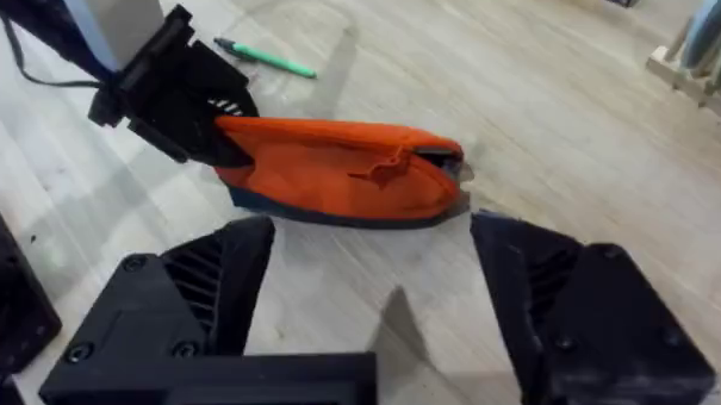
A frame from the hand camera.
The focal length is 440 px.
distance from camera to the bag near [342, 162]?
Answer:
The camera is 35.6 centimeters from the bag near [342, 162].
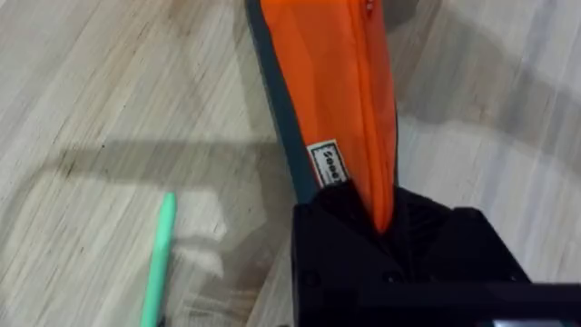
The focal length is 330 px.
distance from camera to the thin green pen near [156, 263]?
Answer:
The camera is 21.3 centimeters from the thin green pen near [156, 263].
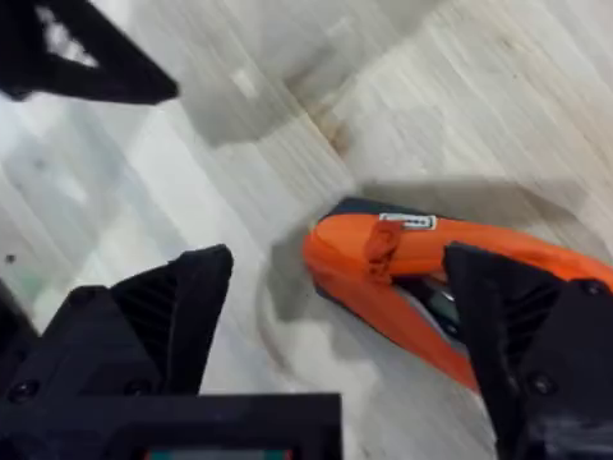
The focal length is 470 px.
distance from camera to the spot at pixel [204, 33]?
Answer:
The camera is 36.8 centimeters from the spot at pixel [204, 33].
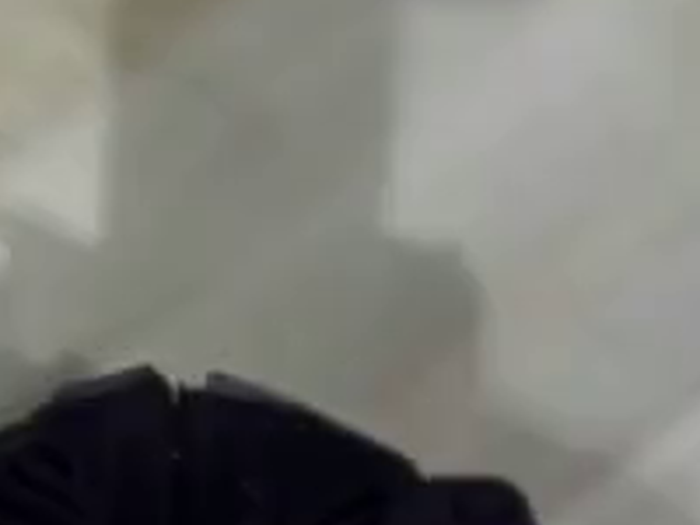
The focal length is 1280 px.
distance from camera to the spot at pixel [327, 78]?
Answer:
The camera is 27.6 centimeters from the spot at pixel [327, 78].
